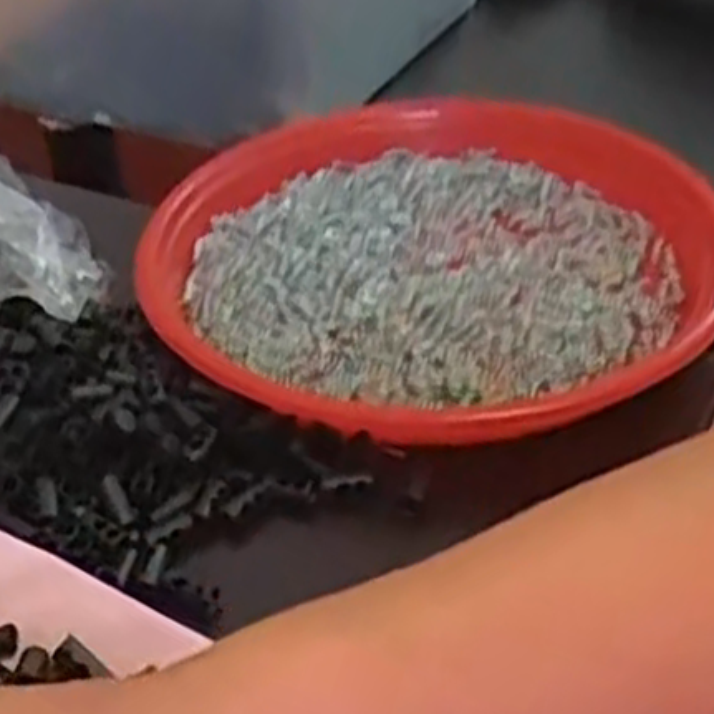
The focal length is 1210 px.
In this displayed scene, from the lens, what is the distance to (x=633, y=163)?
1.816 ft

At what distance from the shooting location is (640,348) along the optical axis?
1.543ft

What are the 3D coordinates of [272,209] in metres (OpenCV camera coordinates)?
(-0.038, -0.067, 0.548)

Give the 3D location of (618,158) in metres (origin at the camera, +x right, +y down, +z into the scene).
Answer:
(0.117, -0.090, 0.562)

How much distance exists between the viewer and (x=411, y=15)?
687 mm

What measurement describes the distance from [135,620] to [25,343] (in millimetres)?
144

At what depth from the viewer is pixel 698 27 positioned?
0.845 m

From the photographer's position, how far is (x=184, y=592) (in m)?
0.379

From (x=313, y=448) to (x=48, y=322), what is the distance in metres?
0.129

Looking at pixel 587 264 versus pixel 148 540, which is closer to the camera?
pixel 148 540

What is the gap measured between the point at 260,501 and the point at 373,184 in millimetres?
201

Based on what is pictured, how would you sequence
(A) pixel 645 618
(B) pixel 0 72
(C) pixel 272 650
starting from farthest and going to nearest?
(B) pixel 0 72 → (A) pixel 645 618 → (C) pixel 272 650

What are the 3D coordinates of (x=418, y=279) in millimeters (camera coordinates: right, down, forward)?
(25, -32, 507)

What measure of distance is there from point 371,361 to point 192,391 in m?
0.071

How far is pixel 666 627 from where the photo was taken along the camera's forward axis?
29.9 cm

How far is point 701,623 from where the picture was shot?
0.303 meters

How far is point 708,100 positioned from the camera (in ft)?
3.093

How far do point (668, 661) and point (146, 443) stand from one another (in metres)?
0.191

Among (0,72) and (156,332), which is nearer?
(156,332)

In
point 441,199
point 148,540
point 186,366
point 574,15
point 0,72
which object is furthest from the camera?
point 574,15

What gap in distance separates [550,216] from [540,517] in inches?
10.25

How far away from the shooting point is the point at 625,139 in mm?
554

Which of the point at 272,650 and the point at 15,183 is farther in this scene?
the point at 15,183
